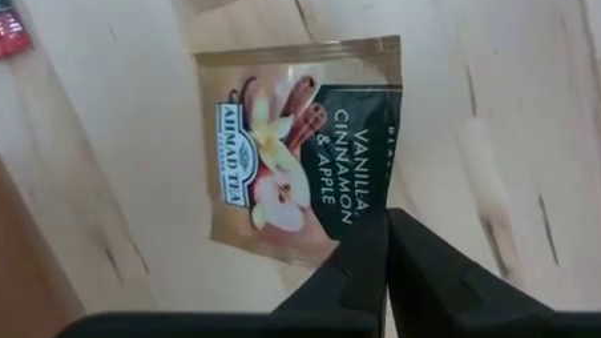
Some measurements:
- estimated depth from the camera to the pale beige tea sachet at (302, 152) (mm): 123
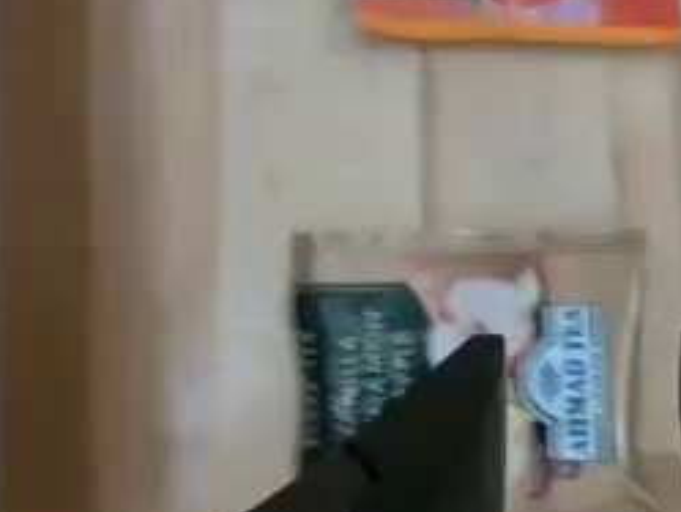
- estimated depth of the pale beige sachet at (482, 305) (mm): 190
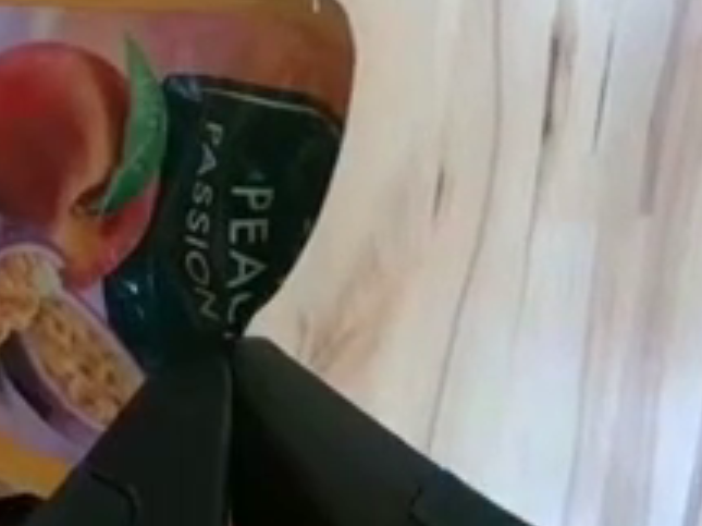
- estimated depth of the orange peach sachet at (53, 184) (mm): 110
